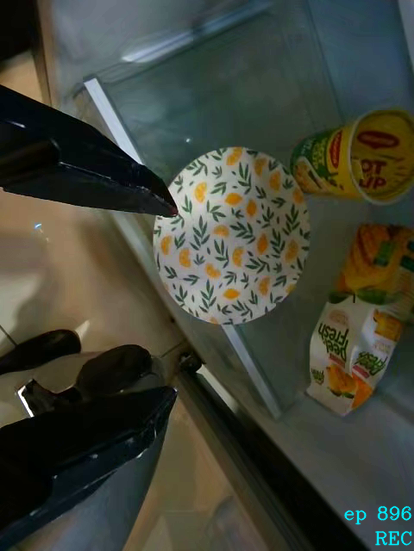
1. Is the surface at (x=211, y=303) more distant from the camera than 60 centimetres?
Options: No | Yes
No
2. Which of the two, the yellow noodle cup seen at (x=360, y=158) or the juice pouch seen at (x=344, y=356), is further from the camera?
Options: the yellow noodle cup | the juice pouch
the juice pouch
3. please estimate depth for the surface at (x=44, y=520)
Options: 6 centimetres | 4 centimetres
6 centimetres
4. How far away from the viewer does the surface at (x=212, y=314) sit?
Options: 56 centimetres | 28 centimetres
28 centimetres
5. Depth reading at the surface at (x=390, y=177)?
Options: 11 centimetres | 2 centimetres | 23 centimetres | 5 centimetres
23 centimetres
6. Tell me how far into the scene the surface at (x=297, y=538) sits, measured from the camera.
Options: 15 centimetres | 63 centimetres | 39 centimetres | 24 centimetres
24 centimetres
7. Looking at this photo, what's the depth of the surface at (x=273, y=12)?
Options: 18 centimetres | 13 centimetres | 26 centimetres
26 centimetres
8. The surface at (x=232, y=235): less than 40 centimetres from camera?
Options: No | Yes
Yes
